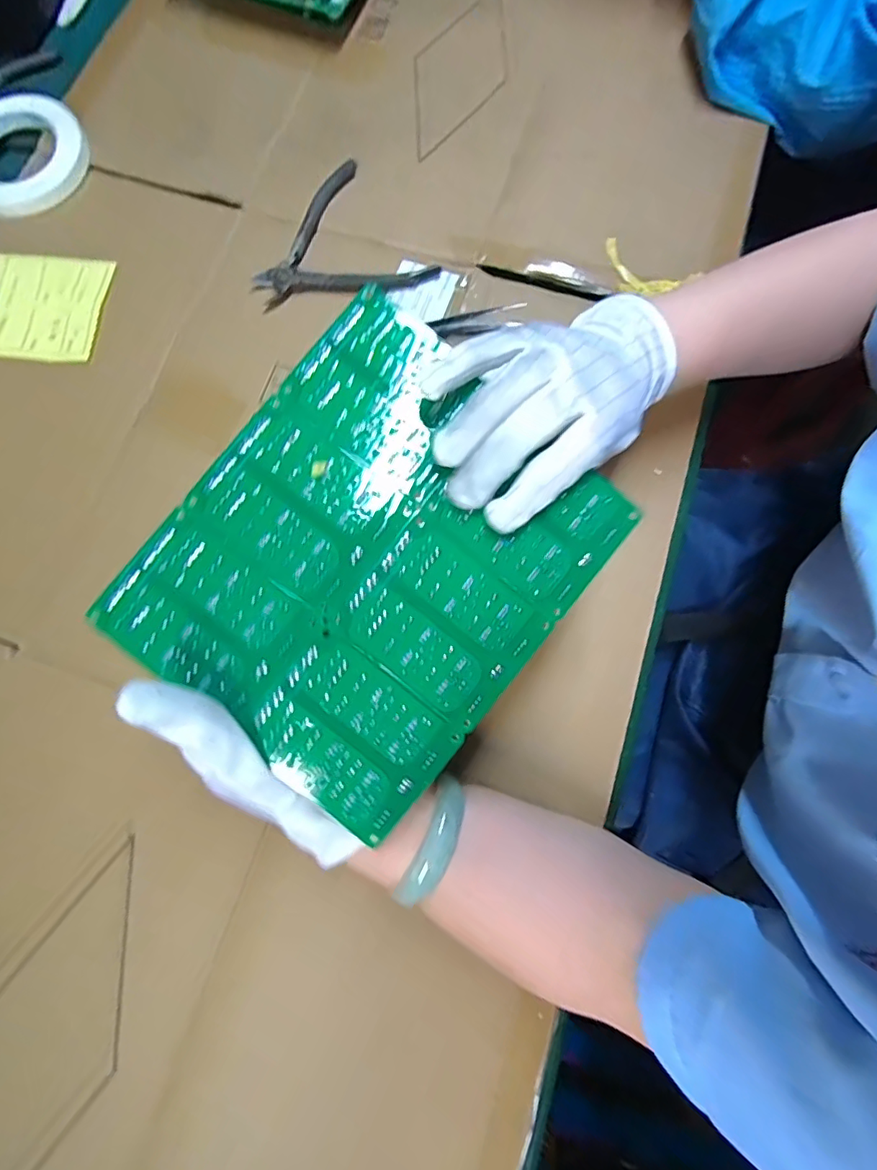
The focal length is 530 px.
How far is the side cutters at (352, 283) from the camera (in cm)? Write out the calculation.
Edge pixels: (252, 289), (440, 267)
Actual size ≈ 15.4 cm
Size in the image = √((440 - 252)² + (289 - 267)²) = 189 px
Depth = focal length · actual size / size in the image = 530 · 15.4 / 189 = 43.2 cm
